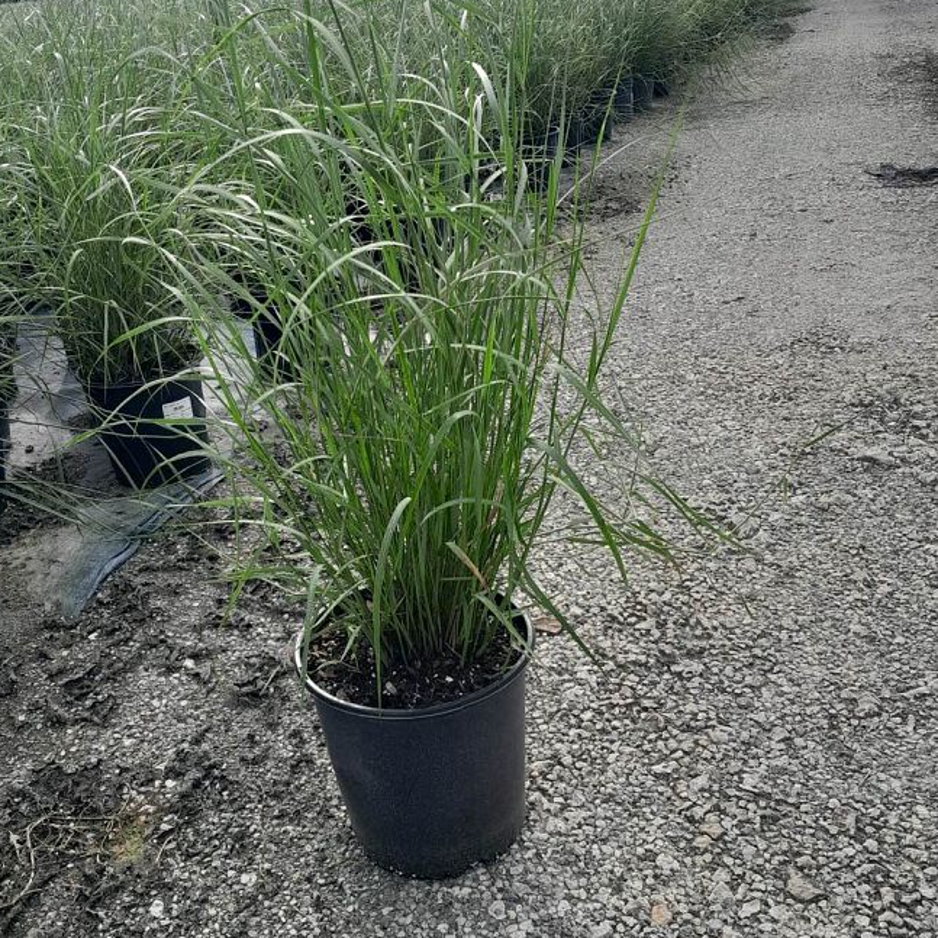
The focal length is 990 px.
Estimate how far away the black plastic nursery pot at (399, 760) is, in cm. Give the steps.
Edges: (299, 639), (514, 843)
Actual size ~ 35.0 cm
Size in the image = sqrt((514 - 299)**2 + (843 - 639)**2) = 296 px
Depth = focal length * actual size / size in the image = 990 * 35.0 / 296 = 117.1 cm
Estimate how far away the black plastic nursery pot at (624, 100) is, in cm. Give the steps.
Edges: (623, 79), (625, 118)
Actual size ~ 21.8 cm
Size in the image = sqrt((625 - 623)**2 + (118 - 79)**2) = 39 px
Depth = focal length * actual size / size in the image = 990 * 21.8 / 39 = 553.4 cm
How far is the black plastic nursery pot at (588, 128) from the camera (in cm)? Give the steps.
Edges: (567, 136), (614, 121)
Actual size ~ 24.3 cm
Size in the image = sqrt((614 - 567)**2 + (136 - 121)**2) = 49 px
Depth = focal length * actual size / size in the image = 990 * 24.3 / 49 = 491.0 cm
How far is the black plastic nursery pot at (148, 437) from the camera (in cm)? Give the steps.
Edges: (99, 432), (207, 433)
Actual size ~ 23.9 cm
Size in the image = sqrt((207 - 99)**2 + (433 - 432)**2) = 108 px
Depth = focal length * actual size / size in the image = 990 * 23.9 / 108 = 219.1 cm
